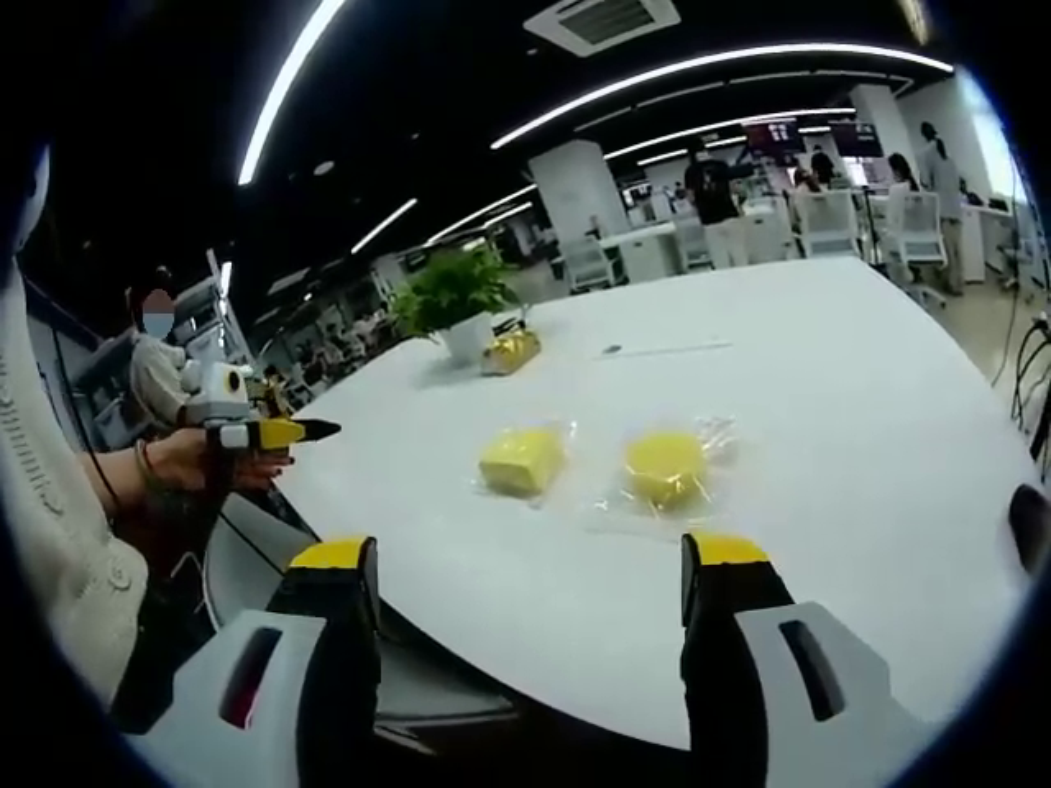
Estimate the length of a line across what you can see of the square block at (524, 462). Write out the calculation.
True span ≈ 10.3 cm
Edges: (480, 462), (562, 462)
Apparent span = 562 - 480 = 82 px
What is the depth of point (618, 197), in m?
4.758
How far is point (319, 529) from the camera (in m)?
0.485
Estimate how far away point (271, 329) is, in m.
4.583
